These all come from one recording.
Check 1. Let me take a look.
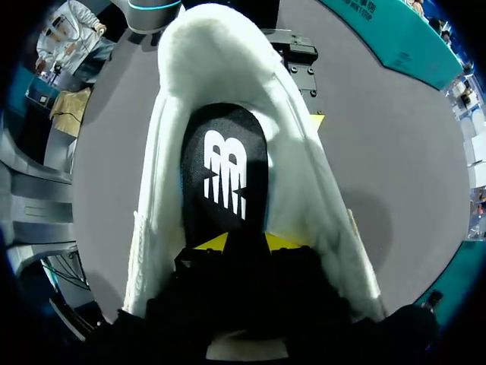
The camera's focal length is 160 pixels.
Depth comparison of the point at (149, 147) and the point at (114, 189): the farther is the point at (114, 189).
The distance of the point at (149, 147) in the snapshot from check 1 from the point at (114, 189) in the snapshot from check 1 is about 0.161 m.
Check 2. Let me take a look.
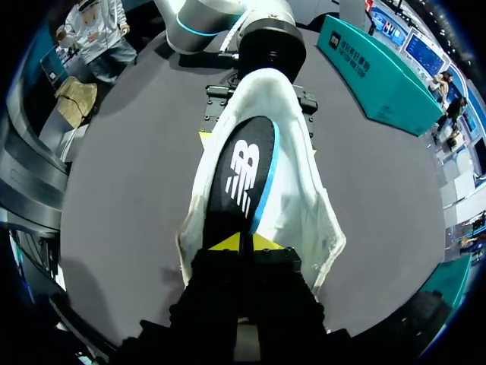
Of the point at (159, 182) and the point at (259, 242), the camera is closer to the point at (259, 242).
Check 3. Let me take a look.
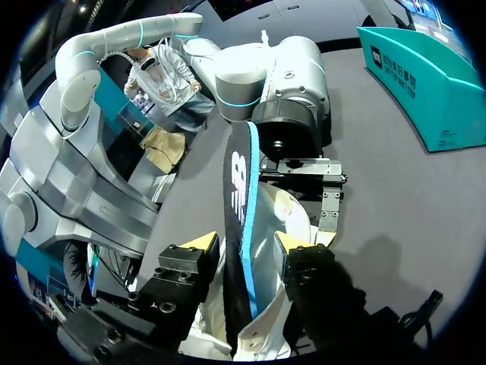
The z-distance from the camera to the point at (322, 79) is 0.194 m.
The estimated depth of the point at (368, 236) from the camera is 0.145 m.
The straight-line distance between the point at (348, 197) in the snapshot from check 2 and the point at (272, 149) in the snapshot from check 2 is 0.153 m.
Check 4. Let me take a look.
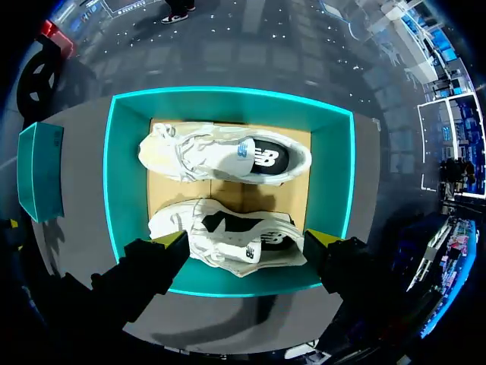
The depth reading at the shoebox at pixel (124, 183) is 0.215 m.
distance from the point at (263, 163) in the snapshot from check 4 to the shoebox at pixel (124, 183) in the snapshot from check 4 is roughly 0.239 m
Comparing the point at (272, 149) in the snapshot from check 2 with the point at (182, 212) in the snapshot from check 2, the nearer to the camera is the point at (272, 149) in the snapshot from check 2.
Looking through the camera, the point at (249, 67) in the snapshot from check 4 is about 0.319 m away.
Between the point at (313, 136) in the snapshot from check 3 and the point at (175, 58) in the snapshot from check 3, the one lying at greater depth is the point at (175, 58) in the snapshot from check 3.
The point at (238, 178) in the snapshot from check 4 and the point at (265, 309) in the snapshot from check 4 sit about 0.411 m from each other.
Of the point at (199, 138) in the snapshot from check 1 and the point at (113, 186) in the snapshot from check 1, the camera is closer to the point at (199, 138) in the snapshot from check 1.
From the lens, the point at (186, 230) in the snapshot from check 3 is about 0.307 m away.
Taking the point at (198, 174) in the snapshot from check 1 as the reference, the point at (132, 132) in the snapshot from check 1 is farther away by 0.064 m.
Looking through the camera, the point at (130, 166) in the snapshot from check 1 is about 0.161 m away.
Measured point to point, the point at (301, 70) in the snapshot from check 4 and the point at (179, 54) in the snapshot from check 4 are 0.315 m apart.
